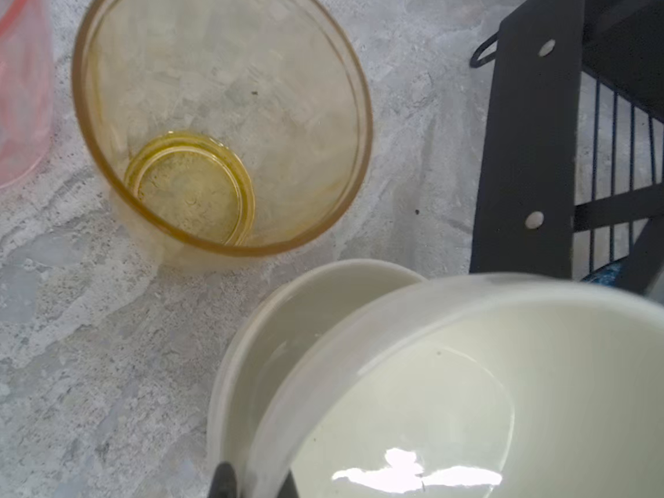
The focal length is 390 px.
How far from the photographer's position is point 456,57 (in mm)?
292

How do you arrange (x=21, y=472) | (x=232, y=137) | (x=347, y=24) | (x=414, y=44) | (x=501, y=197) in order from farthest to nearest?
(x=414, y=44) → (x=347, y=24) → (x=501, y=197) → (x=232, y=137) → (x=21, y=472)

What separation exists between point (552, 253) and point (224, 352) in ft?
0.486

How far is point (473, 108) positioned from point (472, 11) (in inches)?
2.87

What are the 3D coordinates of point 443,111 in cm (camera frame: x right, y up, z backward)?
(6.8, 8.3, -27.6)

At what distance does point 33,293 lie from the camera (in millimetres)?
139

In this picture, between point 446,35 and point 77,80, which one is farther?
point 446,35

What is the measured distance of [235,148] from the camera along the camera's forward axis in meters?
0.198

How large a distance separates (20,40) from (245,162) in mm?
120

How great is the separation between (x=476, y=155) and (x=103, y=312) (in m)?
0.244

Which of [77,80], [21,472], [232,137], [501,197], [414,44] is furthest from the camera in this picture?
[414,44]

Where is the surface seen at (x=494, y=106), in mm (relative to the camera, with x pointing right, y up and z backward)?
(91, 78, -256)

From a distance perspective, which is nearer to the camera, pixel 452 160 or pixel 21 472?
pixel 21 472

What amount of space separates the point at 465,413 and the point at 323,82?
0.108 metres

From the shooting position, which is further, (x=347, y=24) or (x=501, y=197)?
(x=347, y=24)

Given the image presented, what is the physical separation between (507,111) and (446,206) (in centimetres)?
5.6

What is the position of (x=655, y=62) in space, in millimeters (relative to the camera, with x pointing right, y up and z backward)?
(197, 110, -300)

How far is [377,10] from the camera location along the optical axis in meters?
0.266

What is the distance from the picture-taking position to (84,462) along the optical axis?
0.452 feet

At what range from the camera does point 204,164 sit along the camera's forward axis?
7.33 inches

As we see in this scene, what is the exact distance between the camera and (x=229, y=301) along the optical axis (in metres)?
0.181

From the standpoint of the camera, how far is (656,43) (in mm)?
287

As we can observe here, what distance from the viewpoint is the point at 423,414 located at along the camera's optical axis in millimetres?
122
